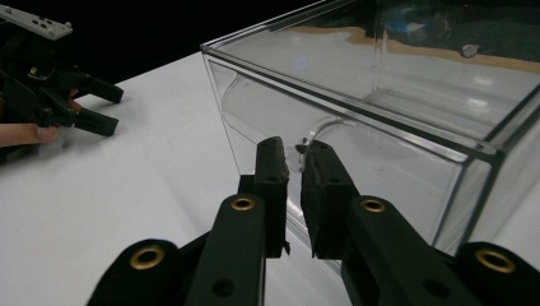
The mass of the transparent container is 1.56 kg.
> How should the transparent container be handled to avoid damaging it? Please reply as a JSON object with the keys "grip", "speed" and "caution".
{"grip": "gentle but secure", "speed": "slow", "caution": "avoid scratching or cracking the clear walls"}
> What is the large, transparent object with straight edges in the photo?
It is a clear box, apparently made of plastic or a similar see-through material.
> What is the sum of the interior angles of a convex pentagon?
The interior angles of a convex pentagon sum to 540 degrees.
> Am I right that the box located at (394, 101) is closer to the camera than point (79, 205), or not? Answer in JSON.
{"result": false}
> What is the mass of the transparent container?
The mass of the transparent container is 1.56 kg.
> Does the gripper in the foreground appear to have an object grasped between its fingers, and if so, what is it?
No object is clearly visible in the gripper's grasp, although its fingertips are in front of the side of a clear container.
